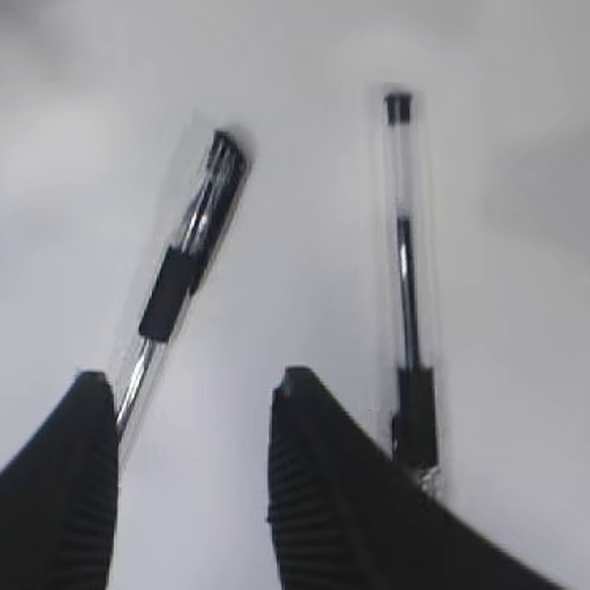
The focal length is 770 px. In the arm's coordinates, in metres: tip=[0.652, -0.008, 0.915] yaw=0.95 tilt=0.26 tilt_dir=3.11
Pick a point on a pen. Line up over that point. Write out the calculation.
Pen: pixel (196, 236)
Going straight down, the gripper lands at: (238, 232)
Offset right in the picture ≈ -0.012 m
Offset up in the picture ≈ 0.000 m
Picture right, in the arm's axes = (cos(yaw), sin(yaw)) = (cos(0.95), sin(0.95)) = (0.582, 0.813)
Picture up, in the arm's axes = (-sin(yaw), cos(yaw)) = (-0.813, 0.582)
Move = offset right · picture right + offset up · picture up = -0.012 · (0.582, 0.813) + 0.000 · (-0.813, 0.582) = (-0.007, -0.010) m
New position = tip + move = (0.652, -0.008) + (-0.007, -0.010) = (0.645, -0.018) m
Length of the move = √((-0.007)² + (-0.010)²) = 0.012 m
Lined up before the move (within 0.02 m)? 0.012 < 0.02, so yes
